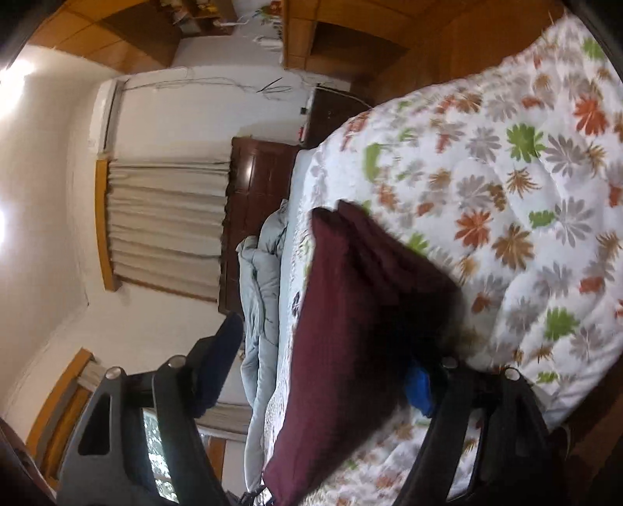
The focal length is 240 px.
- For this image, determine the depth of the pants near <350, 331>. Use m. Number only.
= 0.099
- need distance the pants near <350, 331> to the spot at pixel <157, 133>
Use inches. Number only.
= 100.0
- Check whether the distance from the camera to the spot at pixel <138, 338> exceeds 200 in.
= No.
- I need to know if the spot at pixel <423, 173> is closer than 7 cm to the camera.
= No.
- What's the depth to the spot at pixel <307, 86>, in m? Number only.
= 1.747
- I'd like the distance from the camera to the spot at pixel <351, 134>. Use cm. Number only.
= 24.2
